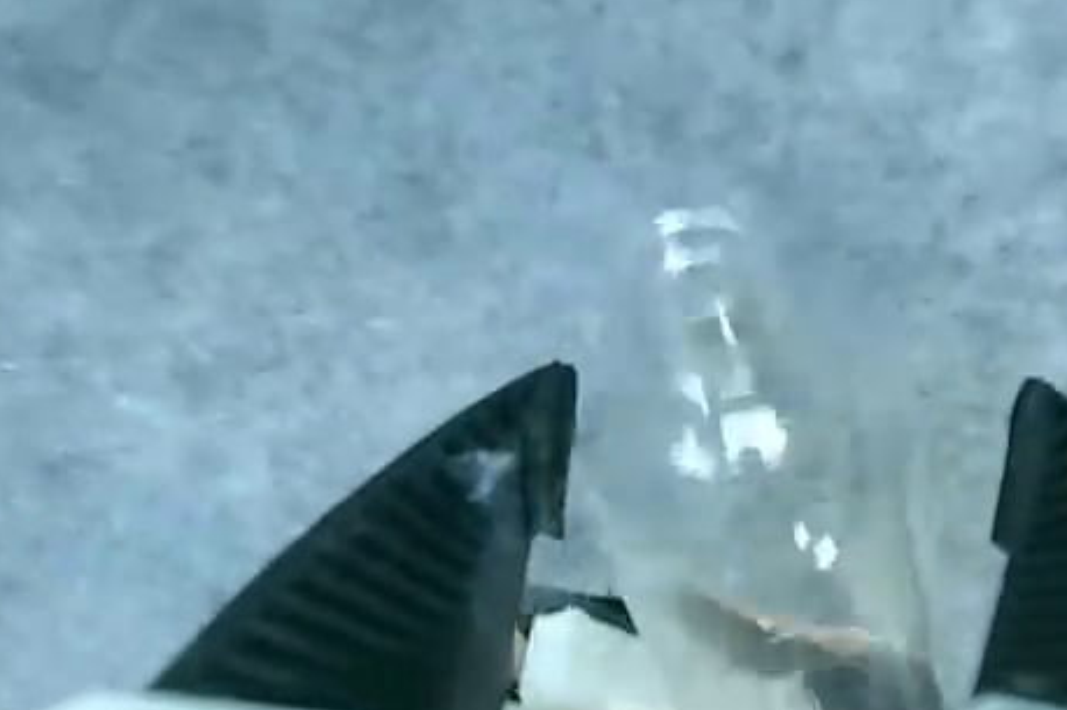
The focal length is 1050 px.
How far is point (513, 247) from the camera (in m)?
0.141
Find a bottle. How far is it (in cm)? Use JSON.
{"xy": [735, 508], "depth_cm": 16.9}
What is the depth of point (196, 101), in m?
0.132
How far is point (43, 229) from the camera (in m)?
0.147
